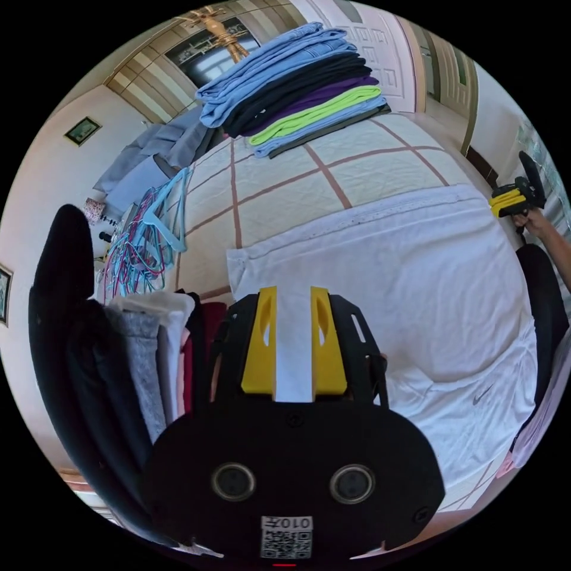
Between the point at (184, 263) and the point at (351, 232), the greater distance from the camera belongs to the point at (184, 263).
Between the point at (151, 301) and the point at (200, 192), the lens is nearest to the point at (151, 301).
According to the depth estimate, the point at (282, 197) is 341 millimetres from the camera.
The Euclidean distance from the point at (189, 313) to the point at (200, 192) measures 521 millimetres.
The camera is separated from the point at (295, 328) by 265 millimetres.
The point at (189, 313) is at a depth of 194 millimetres.
